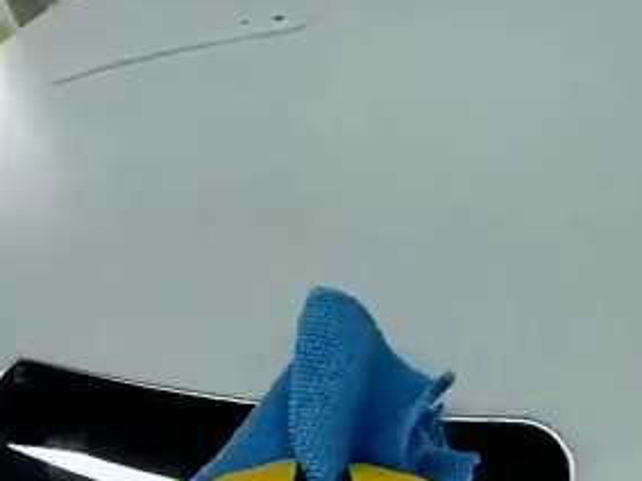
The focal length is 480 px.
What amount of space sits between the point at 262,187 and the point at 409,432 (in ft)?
0.512

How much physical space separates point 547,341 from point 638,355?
3.6 cm

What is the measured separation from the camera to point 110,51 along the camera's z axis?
48.1 cm

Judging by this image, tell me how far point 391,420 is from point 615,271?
0.115 metres

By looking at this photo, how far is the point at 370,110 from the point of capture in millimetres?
271

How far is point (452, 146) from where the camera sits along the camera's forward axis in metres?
0.235

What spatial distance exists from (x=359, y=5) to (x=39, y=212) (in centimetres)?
32.5

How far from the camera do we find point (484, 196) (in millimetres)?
206

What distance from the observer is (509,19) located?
0.338 metres

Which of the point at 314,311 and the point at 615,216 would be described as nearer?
the point at 314,311

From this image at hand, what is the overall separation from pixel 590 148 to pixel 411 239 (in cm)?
11.3

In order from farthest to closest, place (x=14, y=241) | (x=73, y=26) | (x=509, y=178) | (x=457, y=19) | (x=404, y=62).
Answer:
(x=73, y=26)
(x=457, y=19)
(x=404, y=62)
(x=14, y=241)
(x=509, y=178)

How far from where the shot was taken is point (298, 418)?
0.109 m

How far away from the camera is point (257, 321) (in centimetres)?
18.2

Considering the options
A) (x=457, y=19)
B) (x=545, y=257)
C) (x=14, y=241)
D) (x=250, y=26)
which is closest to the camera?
(x=545, y=257)

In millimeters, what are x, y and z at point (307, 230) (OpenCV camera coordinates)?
(-6, -5, 212)

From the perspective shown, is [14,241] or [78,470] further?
[14,241]

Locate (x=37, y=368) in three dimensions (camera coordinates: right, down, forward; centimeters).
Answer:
(-12.4, 5.6, 17.8)

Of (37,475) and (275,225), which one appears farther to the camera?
(275,225)

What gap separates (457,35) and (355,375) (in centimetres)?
29.7

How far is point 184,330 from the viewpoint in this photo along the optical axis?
7.30 inches

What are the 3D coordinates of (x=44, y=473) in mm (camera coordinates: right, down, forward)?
(-104, 88, 143)

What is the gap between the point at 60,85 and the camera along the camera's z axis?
449 mm
